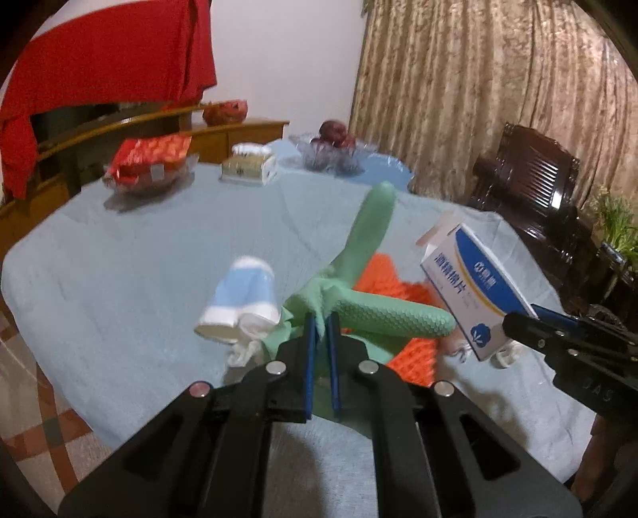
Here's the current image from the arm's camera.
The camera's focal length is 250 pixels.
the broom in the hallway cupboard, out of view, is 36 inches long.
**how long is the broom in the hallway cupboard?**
the broom is 36 inches long.

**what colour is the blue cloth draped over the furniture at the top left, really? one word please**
red

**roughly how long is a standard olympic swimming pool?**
about 50 metres

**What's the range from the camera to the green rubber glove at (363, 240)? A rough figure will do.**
roughly 13 centimeters

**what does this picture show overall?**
a robot's black gripper reaches over a cloth-covered table with a rubber glove, a white and blue box, some fruit and other household things on it, with a dark chair and patterned curtains behind.

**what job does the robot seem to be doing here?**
it seems to be picking up or handling a green rubber glove on the table.

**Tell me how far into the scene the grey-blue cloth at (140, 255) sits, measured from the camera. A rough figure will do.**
roughly 30 centimeters

